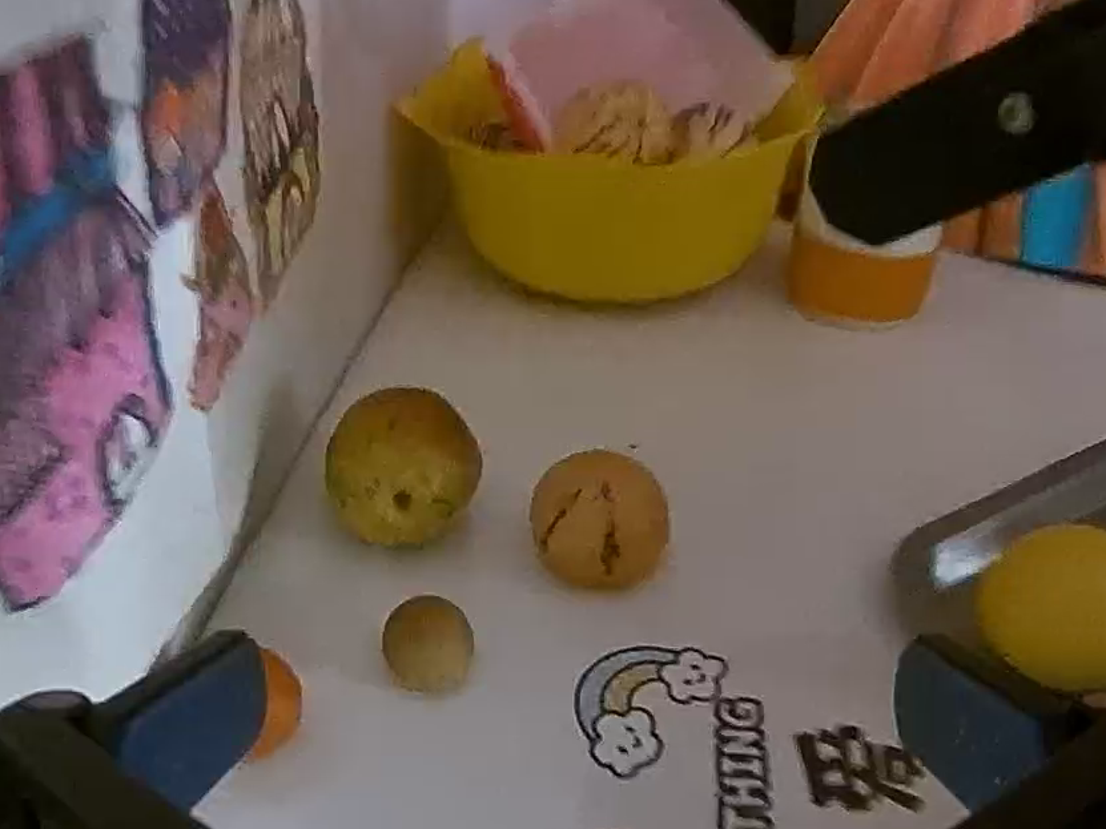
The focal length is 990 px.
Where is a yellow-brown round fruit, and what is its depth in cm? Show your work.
Location: (406, 466)
Endpoints: (403, 387), (403, 546)
Span in the image = 546 − 387 = 159 px
Actual span ≈ 5.2 cm
Depth = focal length × actual span / span in the image = 990 × 5.2 / 159 = 32.4 cm
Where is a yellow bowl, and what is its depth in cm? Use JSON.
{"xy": [568, 225], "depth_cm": 44.2}
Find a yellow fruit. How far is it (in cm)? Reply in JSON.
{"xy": [1072, 604], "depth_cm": 26.4}
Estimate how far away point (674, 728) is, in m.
0.27
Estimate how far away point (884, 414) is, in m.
0.43
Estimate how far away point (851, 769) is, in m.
0.26
